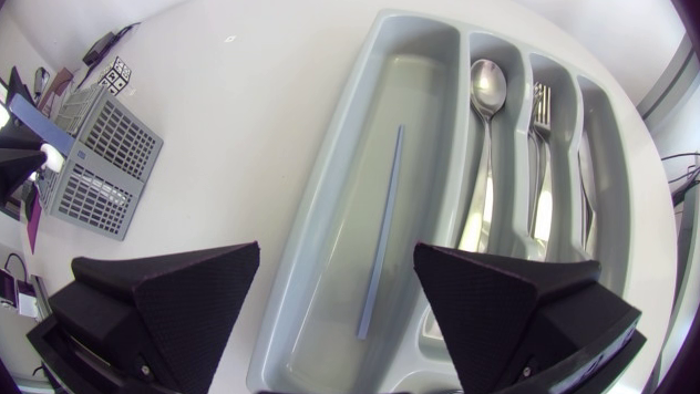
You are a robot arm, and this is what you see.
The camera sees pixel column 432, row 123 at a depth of 21 centimetres.
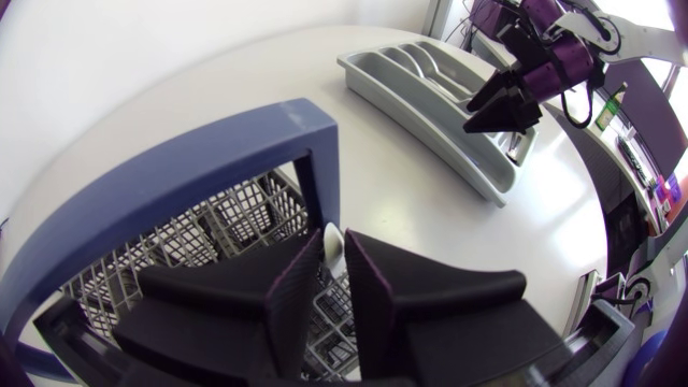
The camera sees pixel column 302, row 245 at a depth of 8 centimetres.
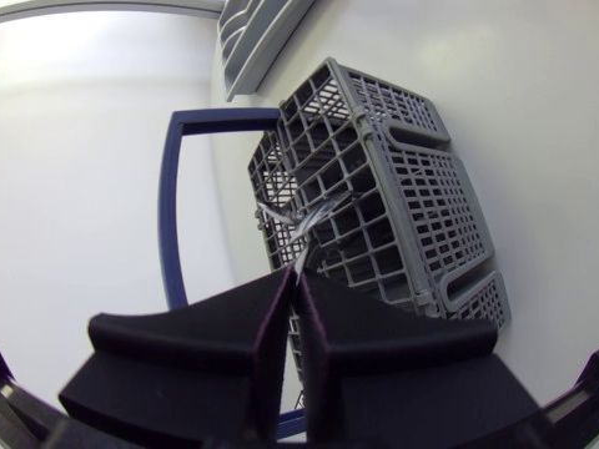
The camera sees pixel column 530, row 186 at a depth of 15 centimetres.
